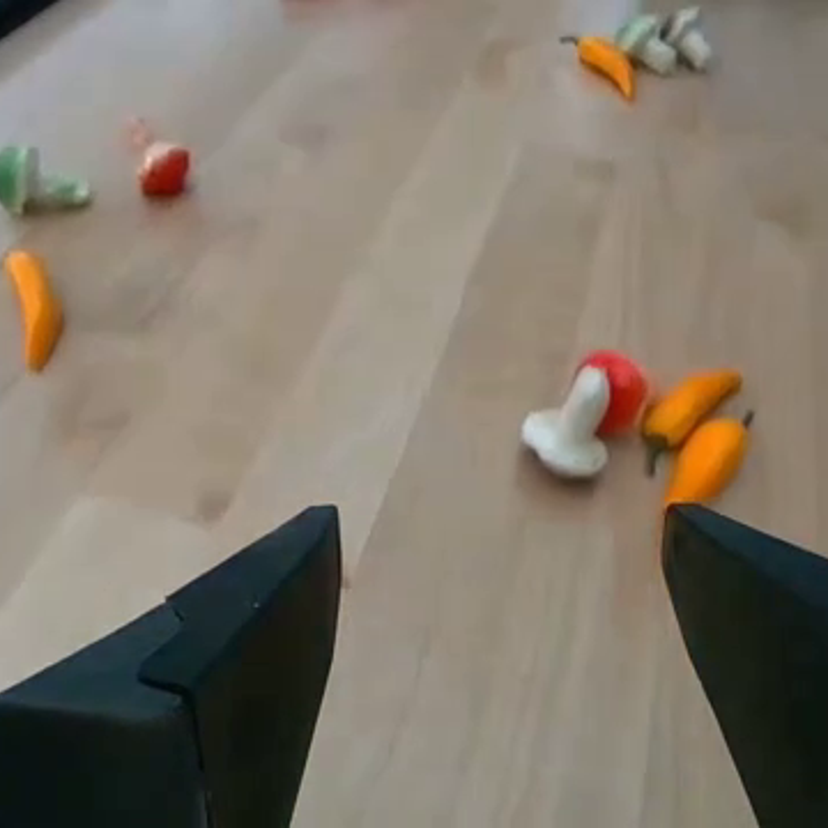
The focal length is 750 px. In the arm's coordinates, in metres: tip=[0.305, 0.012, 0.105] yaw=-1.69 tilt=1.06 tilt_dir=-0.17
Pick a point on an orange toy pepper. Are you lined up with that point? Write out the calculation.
Orange toy pepper: at (601, 56)
Where the gripper would land if lowered vertically: (434, 775)
Gap right in the picture ≈ 0.094 m
Gap up in the picture ≈ 0.374 m
Picture right, in the arm's axes = (cos(yaw), sin(yaw)) = (cos(-1.69), sin(-1.69)) = (-0.119, -0.993)
Picture up, in the arm's axes = (-sin(yaw), cos(yaw)) = (0.993, -0.119)
Move = gap right × picture right + gap up × picture up = 0.094 × (-0.119, -0.993) + 0.374 × (0.993, -0.119) = (0.360, -0.138) m
Goal = tip + move = (0.305, 0.012) + (0.360, -0.138) = (0.665, -0.126) m
Length of the move = √(0.360² + (-0.138)²) = 0.386 m
Lined up (within 0.02 m)? 0.386 ≥ 0.02, so no
